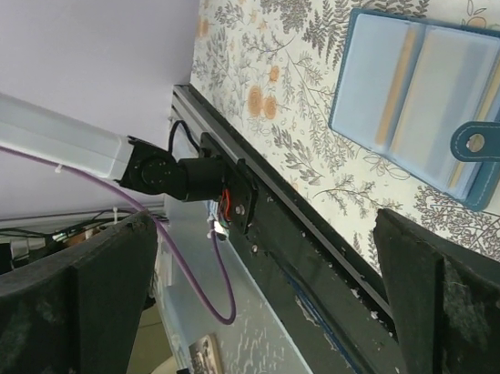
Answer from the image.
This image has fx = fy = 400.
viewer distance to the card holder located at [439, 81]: 250 mm.
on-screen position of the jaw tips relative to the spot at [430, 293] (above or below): Above.
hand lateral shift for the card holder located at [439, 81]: Right 110 mm.
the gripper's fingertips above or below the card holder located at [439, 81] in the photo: Below.
